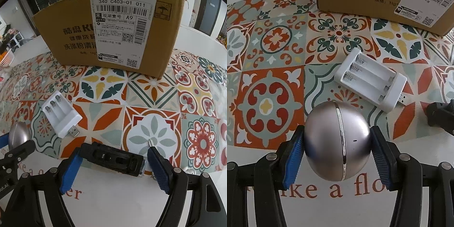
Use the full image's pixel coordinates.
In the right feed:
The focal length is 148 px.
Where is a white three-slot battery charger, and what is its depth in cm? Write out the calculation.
Location: (371, 80)
Edge pixels: (342, 62), (399, 97)
Apparent size = sqrt((399 - 342)**2 + (97 - 62)**2) = 67 px
Real size ~ 7.6 cm
Depth = focal length * real size / apparent size = 148 * 7.6 / 67 = 16.8 cm
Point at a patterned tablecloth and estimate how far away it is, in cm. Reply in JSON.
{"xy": [267, 49], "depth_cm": 18.9}
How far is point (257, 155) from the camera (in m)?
0.142
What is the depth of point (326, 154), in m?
0.094
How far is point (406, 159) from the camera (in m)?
0.070
